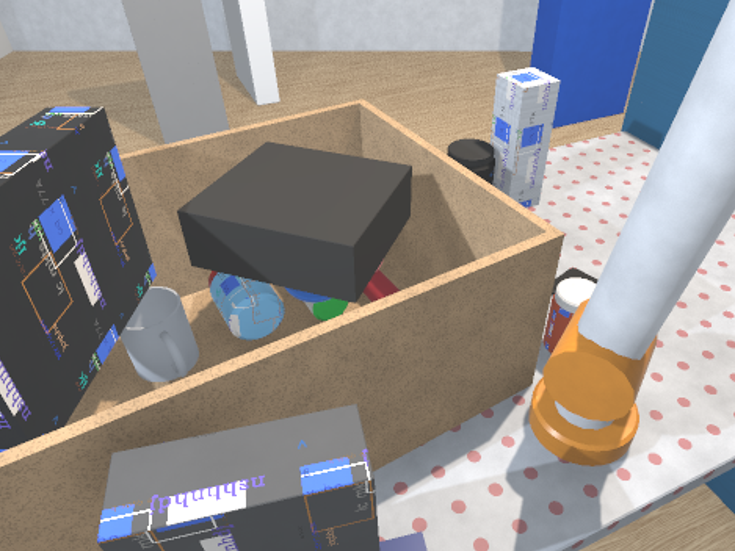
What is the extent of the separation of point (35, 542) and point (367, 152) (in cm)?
60.2

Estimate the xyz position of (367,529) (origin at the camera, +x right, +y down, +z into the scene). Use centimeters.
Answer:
(0.1, 18.1, 39.1)

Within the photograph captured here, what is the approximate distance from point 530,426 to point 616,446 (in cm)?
9.6

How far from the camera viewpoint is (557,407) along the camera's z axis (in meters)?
0.587

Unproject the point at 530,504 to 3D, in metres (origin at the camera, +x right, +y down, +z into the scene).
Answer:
(0.163, 0.230, 0.539)

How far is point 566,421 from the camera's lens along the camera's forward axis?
0.572 metres

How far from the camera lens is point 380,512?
544 mm

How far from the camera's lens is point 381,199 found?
591 mm

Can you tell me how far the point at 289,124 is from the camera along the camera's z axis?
29.83 inches

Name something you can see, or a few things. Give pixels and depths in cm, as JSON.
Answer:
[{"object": "jar", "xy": [246, 306], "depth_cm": 69.7}, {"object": "box", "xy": [24, 279], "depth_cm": 47.0}]

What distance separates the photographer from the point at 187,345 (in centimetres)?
69.1

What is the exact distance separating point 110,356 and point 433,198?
1.489 feet

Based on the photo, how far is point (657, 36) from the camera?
1.066 meters

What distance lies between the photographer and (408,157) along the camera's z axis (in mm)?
720
